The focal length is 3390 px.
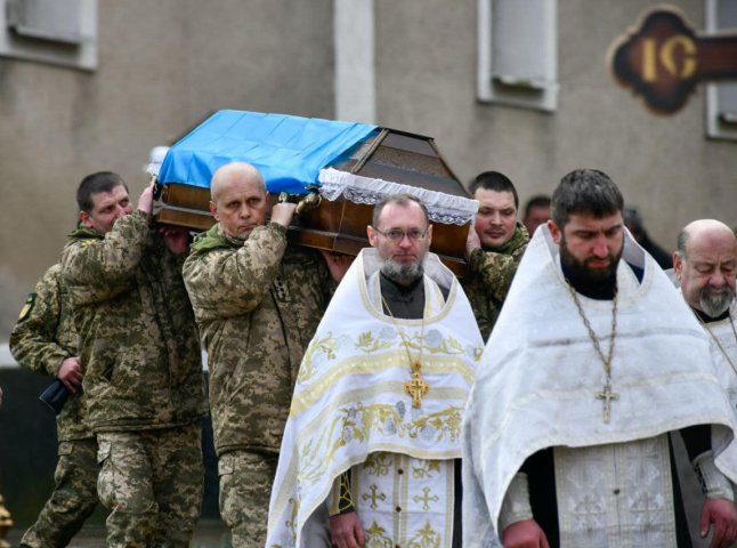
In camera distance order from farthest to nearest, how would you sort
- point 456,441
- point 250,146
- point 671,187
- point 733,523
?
1. point 671,187
2. point 250,146
3. point 456,441
4. point 733,523

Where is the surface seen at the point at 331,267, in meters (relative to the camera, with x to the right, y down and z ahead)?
(-0.17, -0.03, 15.16)

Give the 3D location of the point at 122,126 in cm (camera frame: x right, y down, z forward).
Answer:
(-187, -113, 2583)

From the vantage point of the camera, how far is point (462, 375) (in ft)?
44.3

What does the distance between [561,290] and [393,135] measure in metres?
3.96

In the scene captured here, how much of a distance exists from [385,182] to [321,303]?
0.94 metres

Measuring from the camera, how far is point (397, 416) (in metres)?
13.3

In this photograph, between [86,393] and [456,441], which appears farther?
[86,393]

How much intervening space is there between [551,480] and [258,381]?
3637mm

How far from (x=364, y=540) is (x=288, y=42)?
49.6 feet

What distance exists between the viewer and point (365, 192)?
47.9 feet

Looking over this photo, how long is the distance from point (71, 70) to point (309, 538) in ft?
40.4

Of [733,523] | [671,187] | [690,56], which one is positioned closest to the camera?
[733,523]

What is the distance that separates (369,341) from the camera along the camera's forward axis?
1339cm

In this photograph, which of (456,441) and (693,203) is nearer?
(456,441)

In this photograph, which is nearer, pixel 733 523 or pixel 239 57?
pixel 733 523

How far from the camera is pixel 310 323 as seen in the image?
601 inches

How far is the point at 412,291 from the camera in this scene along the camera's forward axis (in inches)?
538

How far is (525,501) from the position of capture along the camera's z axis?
36.6 ft

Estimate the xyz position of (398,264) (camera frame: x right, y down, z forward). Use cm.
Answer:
(12, -4, 1348)

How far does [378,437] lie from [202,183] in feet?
8.89

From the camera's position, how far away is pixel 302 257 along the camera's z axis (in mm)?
15421

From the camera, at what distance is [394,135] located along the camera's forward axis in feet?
50.5
